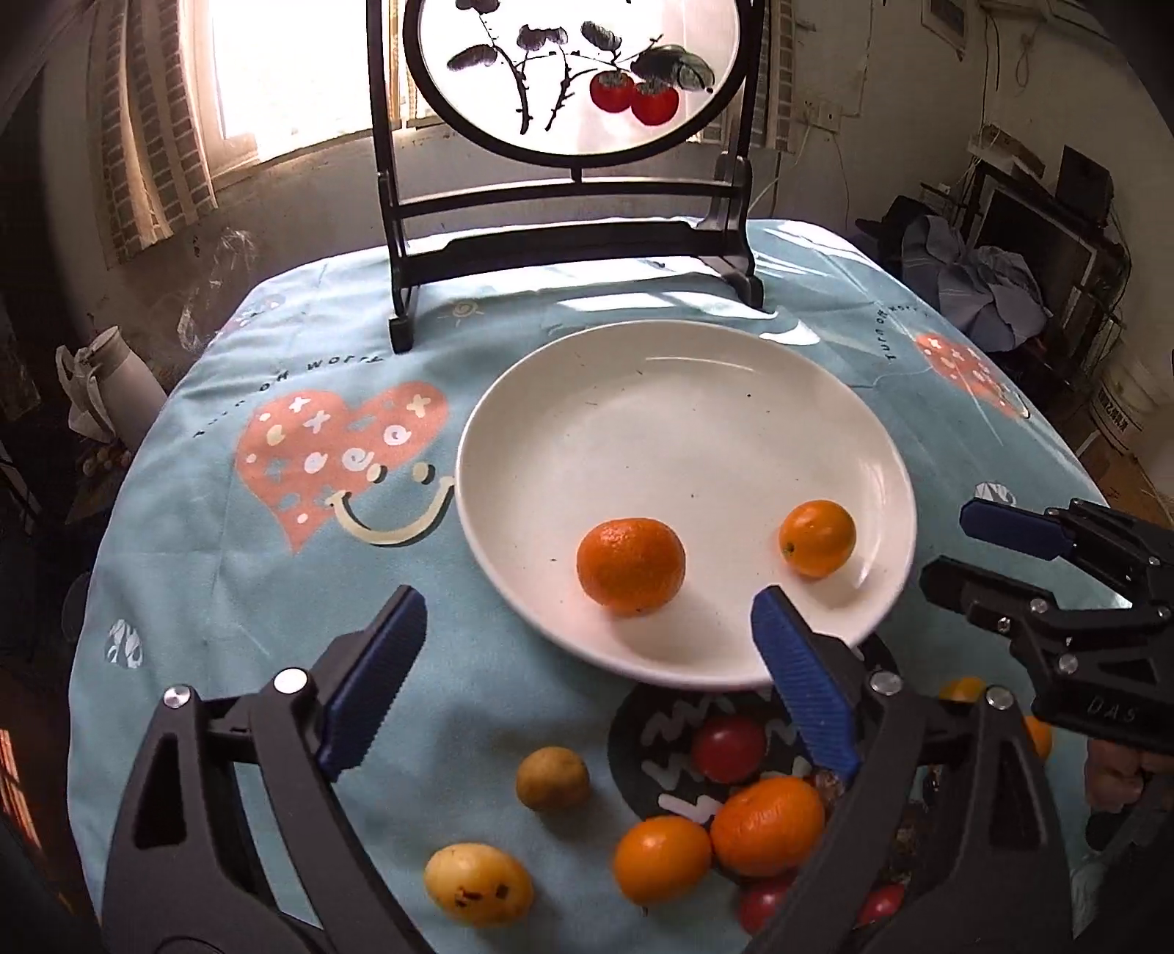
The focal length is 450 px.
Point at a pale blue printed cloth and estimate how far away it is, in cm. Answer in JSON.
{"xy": [238, 555], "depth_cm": 19.8}
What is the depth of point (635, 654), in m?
0.177
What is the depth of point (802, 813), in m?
0.108
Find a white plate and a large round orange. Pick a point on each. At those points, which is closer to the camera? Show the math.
White plate: pixel (703, 428), depth ≈ 28.2 cm
Large round orange: pixel (629, 564), depth ≈ 17.3 cm
Comparison: 17.3 < 28.2
Answer: large round orange
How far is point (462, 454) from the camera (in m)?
0.228
